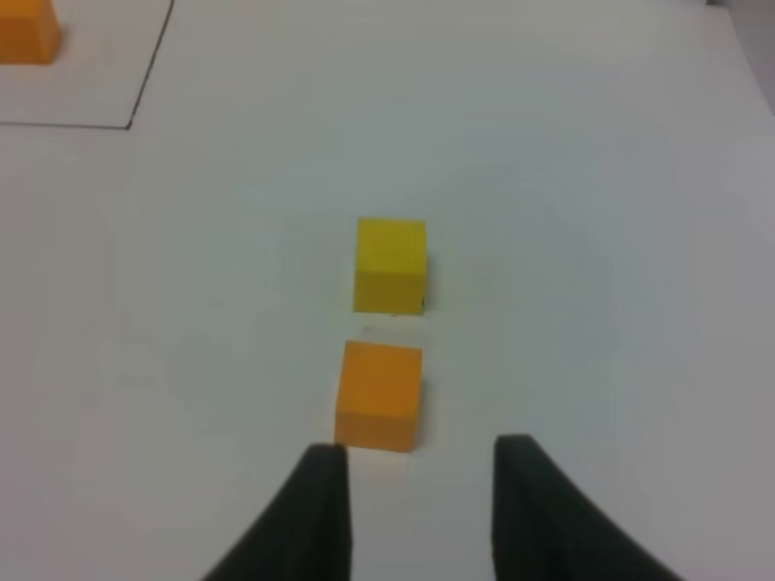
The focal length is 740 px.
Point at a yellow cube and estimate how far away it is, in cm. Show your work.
Location: (391, 263)
Opposite edges: (388, 313), (394, 220)
Apparent span = √((394 − 388)² + (313 − 220)²) = 93 px
Actual span ≈ 5.6 cm
Depth = focal length × actual span / apparent span = 740 × 5.6 / 93 = 44.6 cm
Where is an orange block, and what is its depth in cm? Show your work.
Location: (378, 404)
Opposite edges: (373, 447), (385, 345)
Apparent span = √((385 − 373)² + (447 − 345)²) = 103 px
Actual span ≈ 5.3 cm
Depth = focal length × actual span / apparent span = 740 × 5.3 / 103 = 38.1 cm
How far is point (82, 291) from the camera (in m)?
0.439
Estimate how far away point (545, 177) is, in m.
0.528
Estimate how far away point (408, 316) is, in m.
0.443
